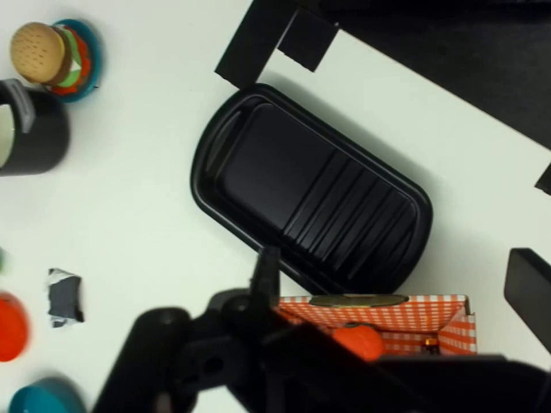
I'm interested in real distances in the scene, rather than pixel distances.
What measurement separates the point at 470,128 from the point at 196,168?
0.940 feet

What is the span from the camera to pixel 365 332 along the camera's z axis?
1.279ft

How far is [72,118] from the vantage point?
1.826 ft

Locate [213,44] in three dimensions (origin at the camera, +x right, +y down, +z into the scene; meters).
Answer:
(-0.068, -0.182, 0.480)

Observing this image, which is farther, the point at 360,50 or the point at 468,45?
the point at 468,45

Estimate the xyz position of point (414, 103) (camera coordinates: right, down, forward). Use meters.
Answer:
(0.138, -0.103, 0.410)

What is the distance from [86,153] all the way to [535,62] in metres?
1.08

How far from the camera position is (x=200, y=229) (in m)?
0.51

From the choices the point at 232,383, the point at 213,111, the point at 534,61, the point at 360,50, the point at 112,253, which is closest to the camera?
the point at 232,383

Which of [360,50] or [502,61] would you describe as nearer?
[360,50]

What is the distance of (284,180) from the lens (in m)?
0.46

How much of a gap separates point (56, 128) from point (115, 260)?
0.576 ft

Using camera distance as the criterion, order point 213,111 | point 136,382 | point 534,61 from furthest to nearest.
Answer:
1. point 534,61
2. point 213,111
3. point 136,382

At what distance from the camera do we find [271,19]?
0.45 meters

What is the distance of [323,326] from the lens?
0.43 m

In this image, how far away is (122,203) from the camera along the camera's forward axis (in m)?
0.55

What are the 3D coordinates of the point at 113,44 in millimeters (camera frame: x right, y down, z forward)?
(-193, -195, 525)

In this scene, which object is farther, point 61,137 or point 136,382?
point 61,137

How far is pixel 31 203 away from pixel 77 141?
0.12 meters

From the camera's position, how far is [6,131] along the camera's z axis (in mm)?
553

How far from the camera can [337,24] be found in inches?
16.98

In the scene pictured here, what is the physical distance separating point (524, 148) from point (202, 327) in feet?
1.23

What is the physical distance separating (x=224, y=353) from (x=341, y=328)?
0.30 metres
